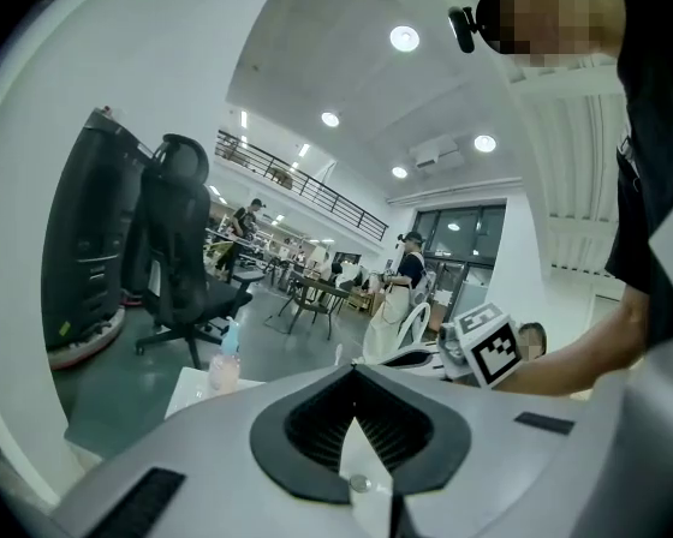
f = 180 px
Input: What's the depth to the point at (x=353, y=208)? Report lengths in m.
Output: Roughly 6.775 m
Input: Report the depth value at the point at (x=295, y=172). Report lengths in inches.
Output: Roughly 248.2 in
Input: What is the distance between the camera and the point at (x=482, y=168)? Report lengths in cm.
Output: Roughly 408.3 cm
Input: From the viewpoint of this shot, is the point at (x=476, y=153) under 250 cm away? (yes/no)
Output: No
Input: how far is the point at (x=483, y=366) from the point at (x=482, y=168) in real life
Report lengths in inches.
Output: Roughly 257.5 in
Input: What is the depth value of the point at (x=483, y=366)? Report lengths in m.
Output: Roughly 0.138 m
